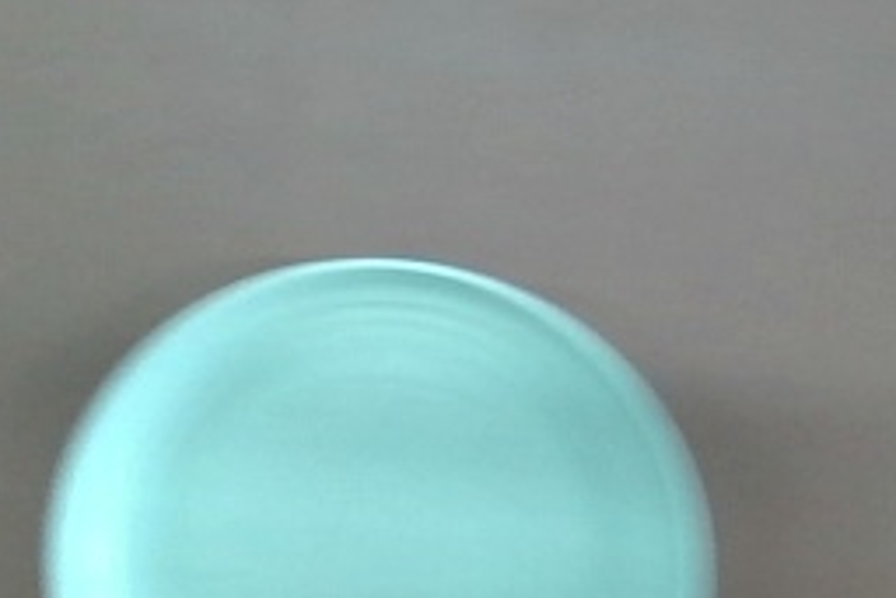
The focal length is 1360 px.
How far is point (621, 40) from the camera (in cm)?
40.6
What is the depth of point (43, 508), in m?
0.429
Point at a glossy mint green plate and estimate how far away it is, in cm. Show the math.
Pixel: (386, 578)
Edge pixels: (47, 571), (712, 571)
Size in pixels = 712 - 47 = 665 px
Actual size ≈ 20.1 cm
Distance from the camera = focal length * actual size / size in pixels = 1360 * 20.1 / 665 = 41.1 cm
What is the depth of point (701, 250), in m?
0.420
